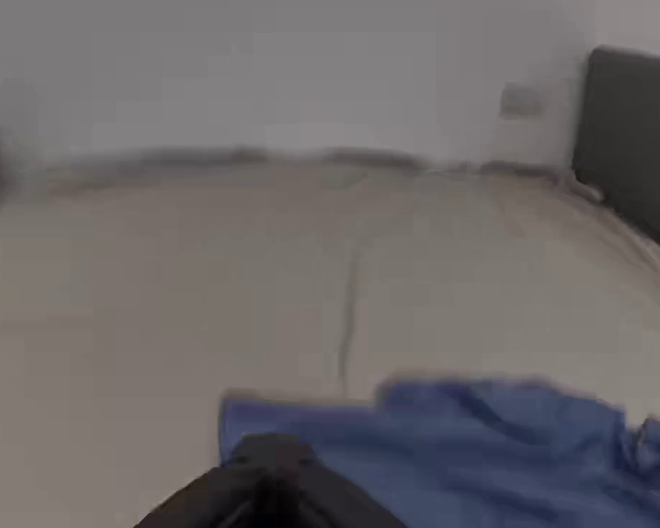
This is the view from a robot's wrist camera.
Which is closer to the camera if you compare point (222, 204) and point (304, 130)? Answer in a sentence.
Point (222, 204) is closest.
How far back from the lens is point (108, 105)? Tell me briefly.
Around 113.3 centimeters.
Can you tell how far point (137, 4) is from the camera? Tell me briefly.
Close to 98.0 centimeters.
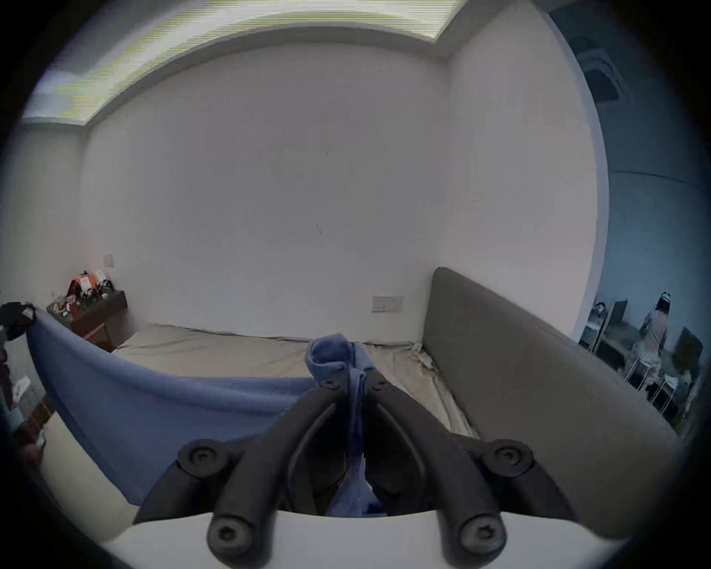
How far back from the lens is point (436, 378)? Tell me briefly.
Around 95.1 centimeters.
Can you tell how far point (346, 205) is from the camera? Tell me briefly.
Close to 100.5 centimeters.
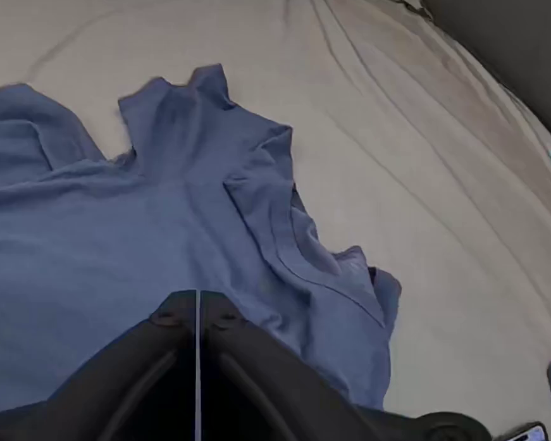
How far back from the lens is point (440, 10)? Tell me briefly.
Around 89.4 centimeters.
Can you tell how far point (324, 189) is from the camera? Tell me briefly.
Close to 38.4 centimeters.
